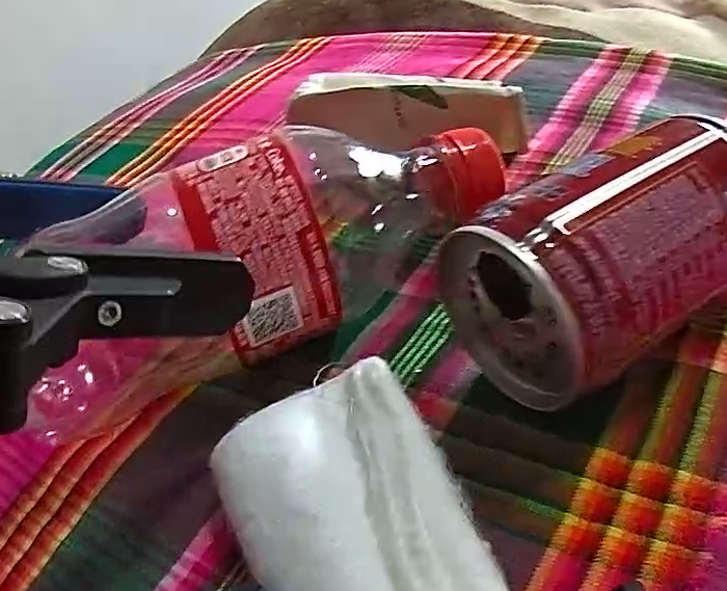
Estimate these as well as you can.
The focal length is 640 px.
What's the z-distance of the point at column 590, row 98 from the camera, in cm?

27.8

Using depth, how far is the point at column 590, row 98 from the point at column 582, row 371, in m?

0.196

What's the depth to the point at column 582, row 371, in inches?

5.0

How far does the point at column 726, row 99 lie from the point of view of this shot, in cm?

26.2

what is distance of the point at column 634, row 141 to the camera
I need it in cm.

15.0

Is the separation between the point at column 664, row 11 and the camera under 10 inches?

No.

